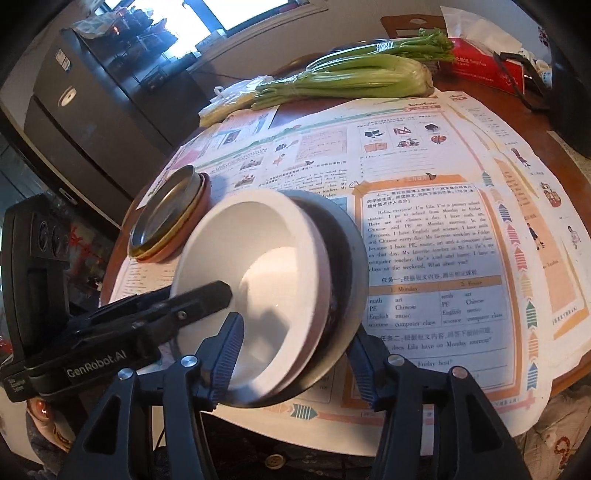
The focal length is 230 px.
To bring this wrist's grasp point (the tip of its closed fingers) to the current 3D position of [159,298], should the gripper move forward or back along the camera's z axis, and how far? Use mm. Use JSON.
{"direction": "forward", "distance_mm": 30}

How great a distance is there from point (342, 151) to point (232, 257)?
16.7cm

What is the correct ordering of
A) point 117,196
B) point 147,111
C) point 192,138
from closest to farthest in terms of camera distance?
point 192,138 < point 147,111 < point 117,196

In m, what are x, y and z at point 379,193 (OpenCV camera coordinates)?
(0.072, -0.055, 0.175)

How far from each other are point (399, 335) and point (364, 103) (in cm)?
31.6

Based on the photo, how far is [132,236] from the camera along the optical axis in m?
0.269

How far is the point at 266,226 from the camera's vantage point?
0.135m

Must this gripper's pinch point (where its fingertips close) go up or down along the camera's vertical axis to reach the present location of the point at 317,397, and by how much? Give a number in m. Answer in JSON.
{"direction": "down", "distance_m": 0.048}

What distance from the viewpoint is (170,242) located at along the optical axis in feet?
0.765

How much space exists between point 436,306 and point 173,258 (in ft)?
0.929

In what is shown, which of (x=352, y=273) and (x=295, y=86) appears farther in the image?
(x=295, y=86)

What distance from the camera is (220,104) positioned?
1.590 feet

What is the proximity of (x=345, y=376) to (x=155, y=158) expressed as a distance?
3.742 ft

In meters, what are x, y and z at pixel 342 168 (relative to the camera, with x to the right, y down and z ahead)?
(0.049, -0.090, 0.209)

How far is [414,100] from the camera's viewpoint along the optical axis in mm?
228

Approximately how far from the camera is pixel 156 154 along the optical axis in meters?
0.833

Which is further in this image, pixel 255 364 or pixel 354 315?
pixel 255 364

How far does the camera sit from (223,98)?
0.504 meters

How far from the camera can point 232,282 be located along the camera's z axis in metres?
0.152

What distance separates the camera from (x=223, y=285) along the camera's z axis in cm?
14.0

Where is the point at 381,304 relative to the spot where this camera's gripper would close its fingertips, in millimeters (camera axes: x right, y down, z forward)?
(54, -8, 4)

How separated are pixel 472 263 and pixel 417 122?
189 mm

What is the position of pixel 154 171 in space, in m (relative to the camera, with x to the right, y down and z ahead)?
(-0.697, -0.439, 0.923)

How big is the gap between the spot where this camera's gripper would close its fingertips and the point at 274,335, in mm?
15

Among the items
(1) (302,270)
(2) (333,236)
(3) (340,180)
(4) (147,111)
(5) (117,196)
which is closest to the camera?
(1) (302,270)

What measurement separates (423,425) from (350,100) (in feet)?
1.346

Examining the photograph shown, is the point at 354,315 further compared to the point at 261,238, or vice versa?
the point at 261,238
